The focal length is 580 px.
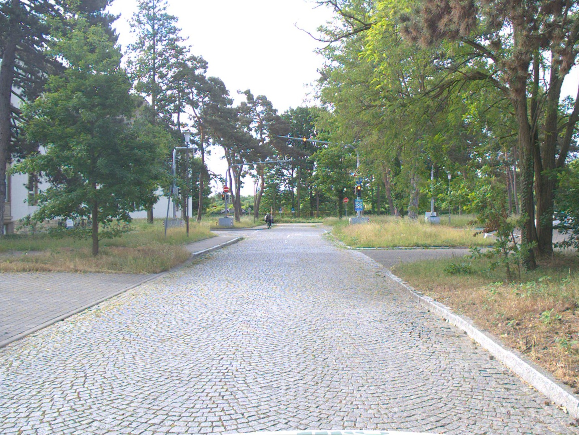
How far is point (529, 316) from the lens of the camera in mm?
7344

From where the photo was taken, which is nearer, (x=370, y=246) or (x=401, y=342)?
(x=401, y=342)

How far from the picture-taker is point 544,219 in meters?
13.0

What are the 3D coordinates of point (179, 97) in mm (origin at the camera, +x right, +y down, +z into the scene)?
(-10952, -11345, 58616)

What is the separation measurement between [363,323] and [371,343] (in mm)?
1049

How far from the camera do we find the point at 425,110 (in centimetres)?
1628

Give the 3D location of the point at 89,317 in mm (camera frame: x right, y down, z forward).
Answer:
(-3220, 1525, 9552)

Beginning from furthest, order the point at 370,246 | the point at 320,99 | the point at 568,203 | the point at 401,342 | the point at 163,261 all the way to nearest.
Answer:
the point at 370,246, the point at 163,261, the point at 320,99, the point at 568,203, the point at 401,342

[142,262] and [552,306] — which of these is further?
[142,262]

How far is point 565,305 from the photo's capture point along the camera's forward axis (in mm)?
7712

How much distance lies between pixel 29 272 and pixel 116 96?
5.75 meters

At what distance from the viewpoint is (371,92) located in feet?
50.2

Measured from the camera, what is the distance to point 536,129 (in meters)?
14.3

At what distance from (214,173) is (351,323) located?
60.3 meters

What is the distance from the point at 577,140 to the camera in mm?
16777

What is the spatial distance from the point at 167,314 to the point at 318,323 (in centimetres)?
256

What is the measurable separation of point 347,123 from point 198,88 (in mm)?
49303

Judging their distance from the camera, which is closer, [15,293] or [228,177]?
[15,293]

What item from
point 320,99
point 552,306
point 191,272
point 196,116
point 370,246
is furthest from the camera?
point 196,116

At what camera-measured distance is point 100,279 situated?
1482cm

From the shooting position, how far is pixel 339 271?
15.7m

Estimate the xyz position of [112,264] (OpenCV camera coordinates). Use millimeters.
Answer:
(-5067, 1288, 16979)

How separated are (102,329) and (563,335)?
19.4 ft
